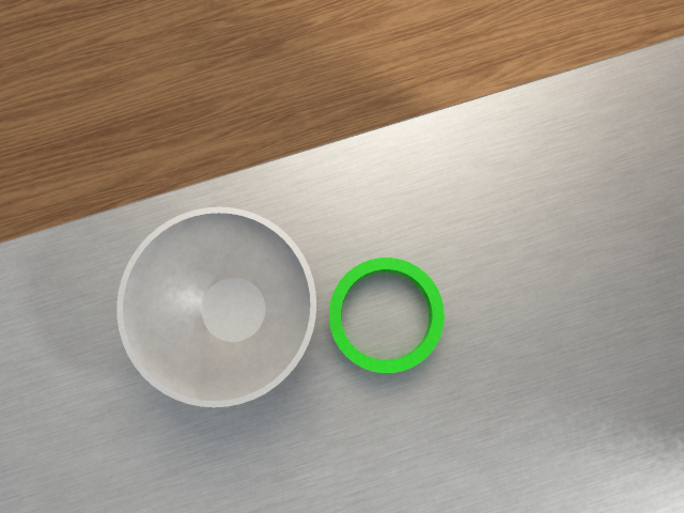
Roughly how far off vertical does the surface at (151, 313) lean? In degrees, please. 30°
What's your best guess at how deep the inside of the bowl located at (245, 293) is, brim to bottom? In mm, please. 73 mm
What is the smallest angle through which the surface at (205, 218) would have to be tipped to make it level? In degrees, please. 78°
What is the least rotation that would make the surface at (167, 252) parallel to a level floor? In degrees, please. 65°
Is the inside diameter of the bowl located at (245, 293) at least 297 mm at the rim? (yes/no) no
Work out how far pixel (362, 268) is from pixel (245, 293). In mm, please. 106 mm
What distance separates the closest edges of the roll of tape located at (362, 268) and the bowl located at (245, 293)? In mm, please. 24 mm
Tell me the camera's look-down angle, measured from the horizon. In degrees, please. 83°
